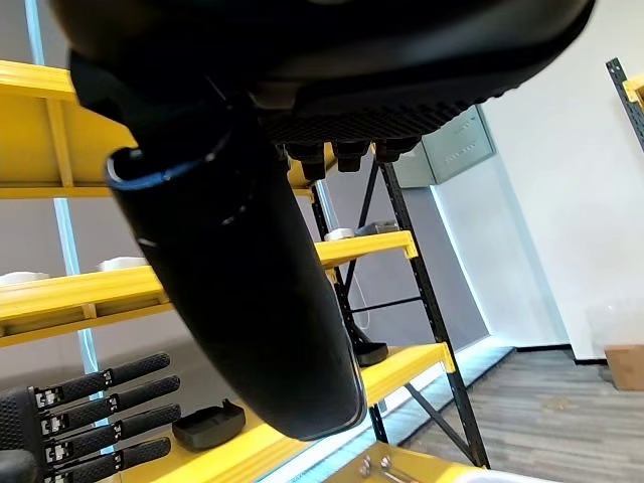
Is it the case that the surface at column 478, row 28 lies farther from the camera than the surface at column 392, row 172? Yes or no?
=> No
Can you tell me which is farther away, the surface at column 438, row 113 or the surface at column 587, row 382? Tell me briefly.
=> It would be the surface at column 587, row 382.
Are the camera and the surface at column 317, row 335 separated by more than 10 cm? Yes or no?
=> No
Give me the range from the camera to the surface at column 628, row 180. Roughly is fine. Tell me briefly.
=> Around 141 cm.
what is distance of the surface at column 629, row 203 to the camera
Roughly is fine. Tell me briefly.
=> 142 cm from the camera.
How far would I have to move to get from the surface at column 392, row 172 to the surface at column 629, row 203 in a straight line? Roughly is fine. Tell me briefly.
=> About 130 cm.
